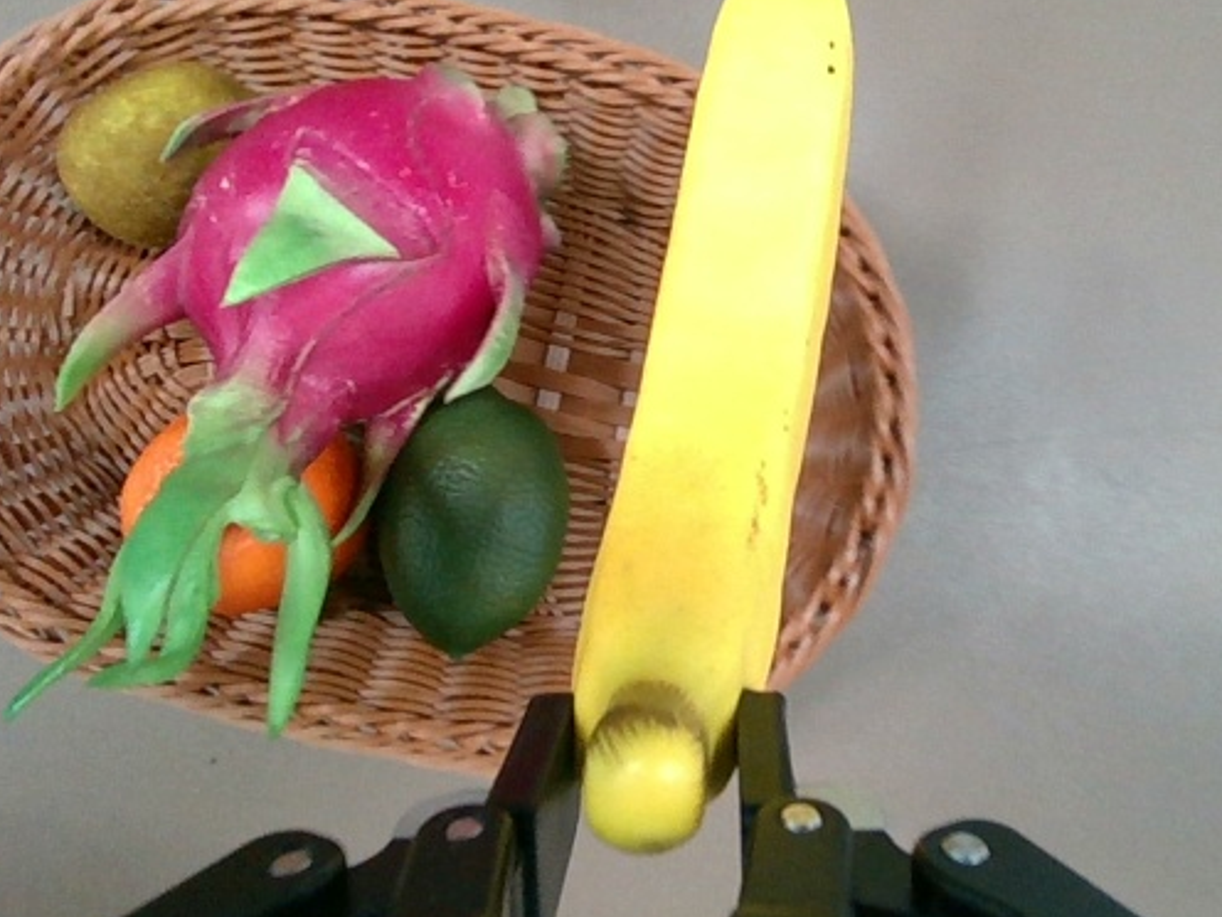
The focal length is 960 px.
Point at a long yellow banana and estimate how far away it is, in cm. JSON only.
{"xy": [681, 615], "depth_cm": 14.9}
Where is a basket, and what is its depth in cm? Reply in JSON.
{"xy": [18, 474], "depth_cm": 31.6}
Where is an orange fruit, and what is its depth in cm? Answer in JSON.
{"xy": [250, 560], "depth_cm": 28.1}
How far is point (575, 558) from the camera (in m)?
0.355
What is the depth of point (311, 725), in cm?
29.2
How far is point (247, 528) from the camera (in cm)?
26.0
